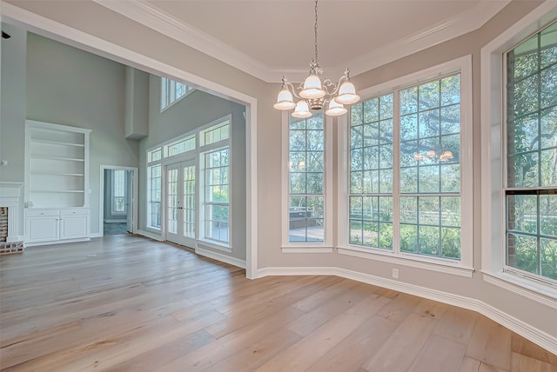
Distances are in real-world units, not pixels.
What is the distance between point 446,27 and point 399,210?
214 cm

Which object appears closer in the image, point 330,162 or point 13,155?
point 330,162

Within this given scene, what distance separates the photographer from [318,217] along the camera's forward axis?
404cm

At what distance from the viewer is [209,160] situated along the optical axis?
545cm

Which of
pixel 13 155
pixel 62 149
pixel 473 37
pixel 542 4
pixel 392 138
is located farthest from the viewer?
pixel 62 149

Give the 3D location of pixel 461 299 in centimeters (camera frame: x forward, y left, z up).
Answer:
(284, -197, -122)

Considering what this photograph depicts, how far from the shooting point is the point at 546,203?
223 cm

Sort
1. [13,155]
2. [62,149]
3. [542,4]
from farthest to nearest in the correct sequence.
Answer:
[62,149] → [13,155] → [542,4]

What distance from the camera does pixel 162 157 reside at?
283 inches

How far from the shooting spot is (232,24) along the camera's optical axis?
296cm

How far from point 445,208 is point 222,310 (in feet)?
8.98

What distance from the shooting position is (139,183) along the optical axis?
8391mm

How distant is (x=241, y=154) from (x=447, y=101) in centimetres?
299

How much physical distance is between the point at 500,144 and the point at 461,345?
1.90m

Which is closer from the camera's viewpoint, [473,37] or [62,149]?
[473,37]

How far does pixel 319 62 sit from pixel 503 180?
8.63ft

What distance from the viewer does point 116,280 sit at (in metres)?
3.76

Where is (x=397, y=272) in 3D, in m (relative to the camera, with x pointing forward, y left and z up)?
(3.33, -1.50, -1.09)

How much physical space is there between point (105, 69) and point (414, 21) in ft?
27.9

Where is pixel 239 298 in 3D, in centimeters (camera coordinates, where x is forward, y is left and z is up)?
(308, 45, -132)

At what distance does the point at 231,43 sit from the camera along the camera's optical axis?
3340 millimetres

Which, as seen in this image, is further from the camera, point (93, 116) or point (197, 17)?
point (93, 116)

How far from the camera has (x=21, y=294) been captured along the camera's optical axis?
3.19m
